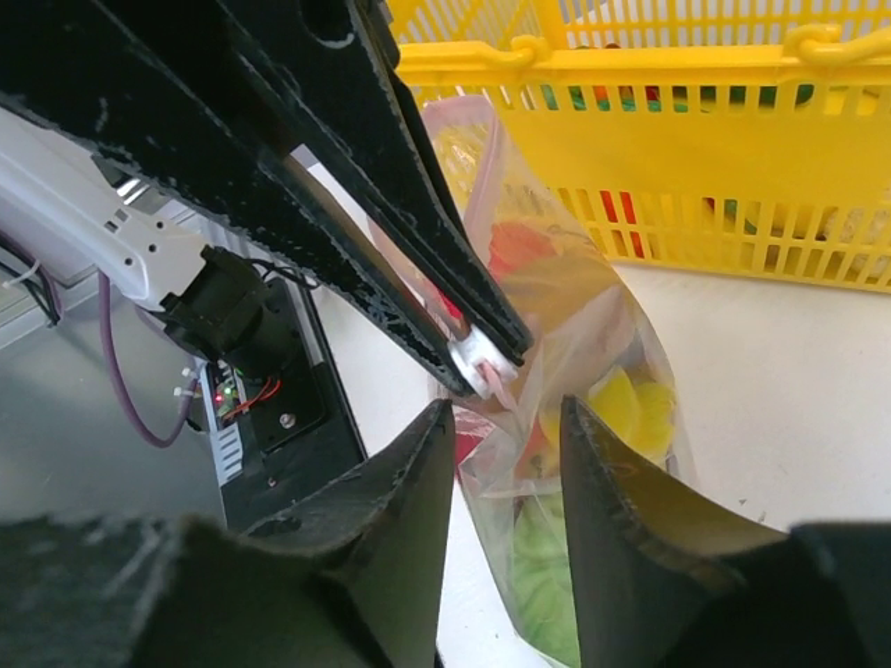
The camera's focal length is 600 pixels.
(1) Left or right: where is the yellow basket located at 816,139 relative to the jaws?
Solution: right
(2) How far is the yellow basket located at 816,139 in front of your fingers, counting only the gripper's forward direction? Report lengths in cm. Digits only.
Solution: 22
